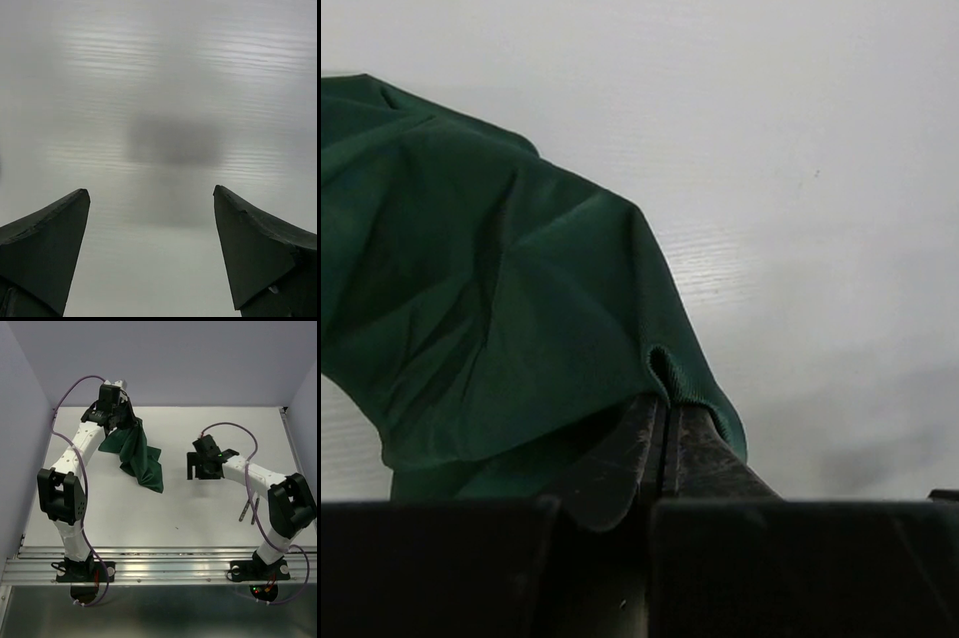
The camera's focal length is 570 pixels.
**i need the depth for the napkin seen at (446, 299)
In centimetres, please. Just the number.**
30.0

**What is the Euclidean distance between the spot at (402, 229) and the napkin seen at (446, 299)? In centimetres, please. Just the number.**
4.1

**I'm trying to figure out if the spot at (886, 257) or the spot at (674, 244) is closer to the camera. Which?**
spot at (674, 244)

**How far into the scene is the spot at (903, 109), counting from the camera? In centimetres, please. Just the number.**
43.8

**Quick one: the spot at (802, 365) or the spot at (402, 229), which is farther out from the camera?**
spot at (802, 365)

**distance from camera to the spot at (934, 284)? In centimetres, please. Just the number.**
45.6

**How far from the camera would you say the spot at (892, 135) is? In centimetres, please. Just the number.**
43.4

